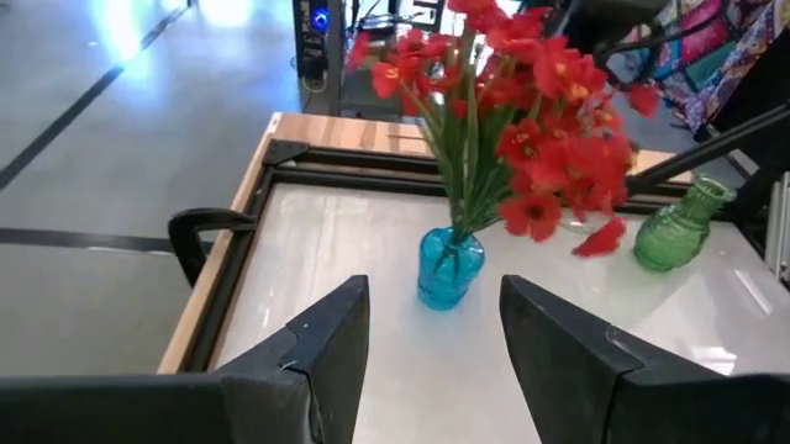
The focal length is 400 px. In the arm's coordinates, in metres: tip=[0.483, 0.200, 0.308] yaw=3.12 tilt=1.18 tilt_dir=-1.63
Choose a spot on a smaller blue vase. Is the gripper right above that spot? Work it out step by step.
Smaller blue vase: pixel (447, 267)
Going straight down, the gripper lands: below the image
Offset right in the image ≈ 0.054 m
Offset up in the image ≈ 0.196 m
Image right, in the arm's axes = (cos(yaw), sin(yaw)) = (cos(3.12), sin(3.12)) = (-1.000, 0.022)
Image up, in the arm's axes = (-sin(yaw), cos(yaw)) = (-0.022, -1.000)
Move = offset right * image right + offset up * image up = 0.054 * (-1.000, 0.022) + 0.196 * (-0.022, -1.000) = (-0.058, -0.195) m
New position = tip + move = (0.483, 0.200) + (-0.058, -0.195) = (0.425, 0.005) m
Distance to move = sqrt((-0.058)^2 + (-0.195)^2) = 0.203 m
Lined up (within 0.02 m)? 0.203 >= 0.02, so no
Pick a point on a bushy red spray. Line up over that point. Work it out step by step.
Bushy red spray: pixel (525, 111)
Going straight down, the gripper lands: below the image
Offset right in the image ≈ 0.069 m
Offset up in the image ≈ 0.164 m
Image right, in the arm's axes = (cos(yaw), sin(yaw)) = (cos(3.12), sin(3.12)) = (-1.000, 0.022)
Image up, in the arm's axes = (-sin(yaw), cos(yaw)) = (-0.022, -1.000)
Move = offset right * image right + offset up * image up = 0.069 * (-1.000, 0.022) + 0.164 * (-0.022, -1.000) = (-0.073, -0.162) m
New position = tip + move = (0.483, 0.200) + (-0.073, -0.162) = (0.410, 0.038) m
Distance to move = sqrt((-0.073)^2 + (-0.162)^2) = 0.178 m
Lined up already (within 0.02 m)? 0.178 >= 0.02, so no
